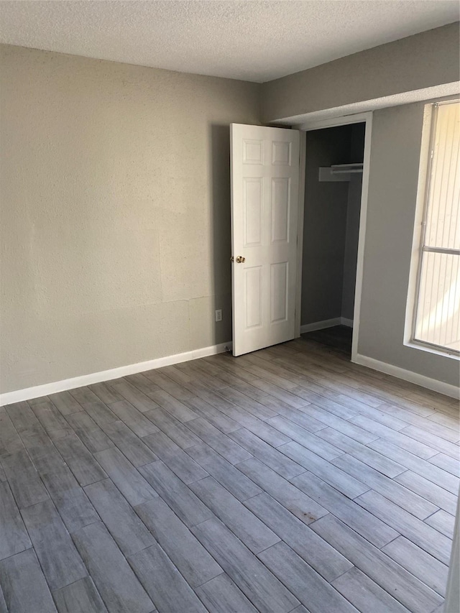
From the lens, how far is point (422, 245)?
11.7ft

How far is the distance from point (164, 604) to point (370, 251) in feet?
10.0

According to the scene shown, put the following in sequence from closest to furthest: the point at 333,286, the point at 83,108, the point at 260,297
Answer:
the point at 83,108, the point at 260,297, the point at 333,286

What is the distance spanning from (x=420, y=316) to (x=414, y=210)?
860 millimetres

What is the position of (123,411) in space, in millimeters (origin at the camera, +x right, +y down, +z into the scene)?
(-780, 772, 3316)

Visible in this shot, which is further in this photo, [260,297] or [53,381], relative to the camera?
[260,297]

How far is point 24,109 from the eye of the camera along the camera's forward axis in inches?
125

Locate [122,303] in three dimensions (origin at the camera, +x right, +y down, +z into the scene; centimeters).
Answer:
(-91, -2, 382)

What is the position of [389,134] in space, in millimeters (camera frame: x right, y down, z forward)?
(1273, -1373, 3605)

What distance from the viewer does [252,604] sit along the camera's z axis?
175cm

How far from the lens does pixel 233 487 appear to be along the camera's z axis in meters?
2.45

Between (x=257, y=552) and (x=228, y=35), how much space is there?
297cm

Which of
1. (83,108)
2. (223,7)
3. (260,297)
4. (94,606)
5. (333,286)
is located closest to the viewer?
(94,606)

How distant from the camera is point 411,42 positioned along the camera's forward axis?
2.94m

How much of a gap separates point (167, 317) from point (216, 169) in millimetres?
1441

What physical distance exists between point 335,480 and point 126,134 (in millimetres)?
2952

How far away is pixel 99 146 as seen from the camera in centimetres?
350

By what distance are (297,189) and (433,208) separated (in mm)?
1393

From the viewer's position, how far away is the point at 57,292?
137 inches

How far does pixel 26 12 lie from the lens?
8.18 ft

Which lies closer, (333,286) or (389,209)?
(389,209)

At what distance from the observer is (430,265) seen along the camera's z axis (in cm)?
362

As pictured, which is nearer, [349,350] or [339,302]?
[349,350]
